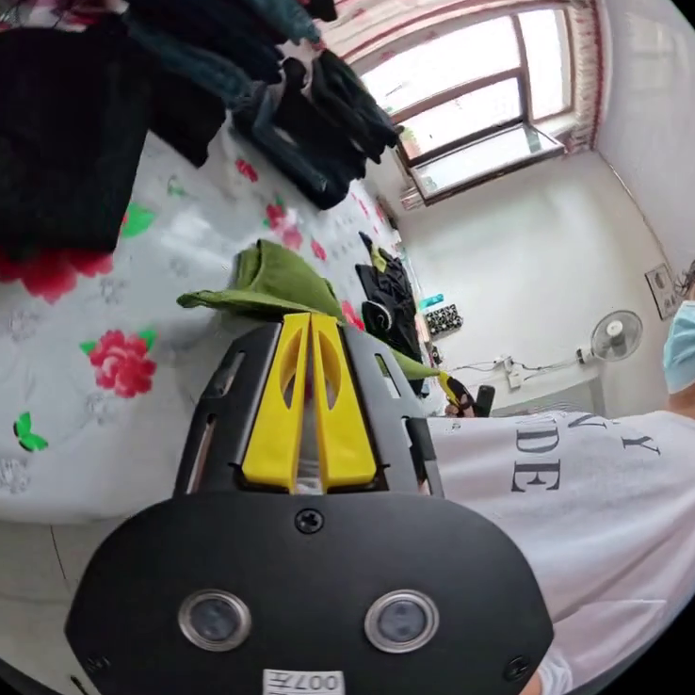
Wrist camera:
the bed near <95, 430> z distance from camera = 17 centimeters.
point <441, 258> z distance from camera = 239 centimeters.
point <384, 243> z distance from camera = 179 centimeters.
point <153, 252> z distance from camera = 28 centimeters.
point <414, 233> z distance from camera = 250 centimeters.
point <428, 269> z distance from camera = 243 centimeters.
